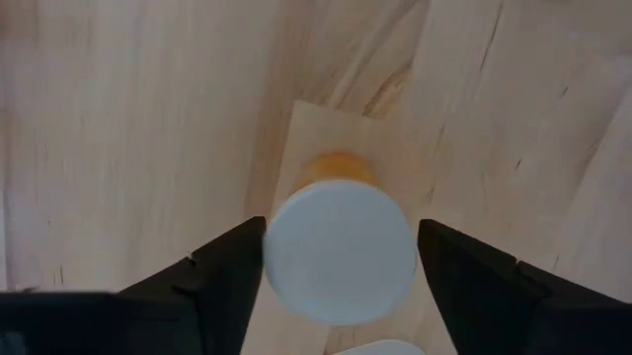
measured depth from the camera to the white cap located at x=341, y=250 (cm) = 9.1
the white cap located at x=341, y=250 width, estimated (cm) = 4.4
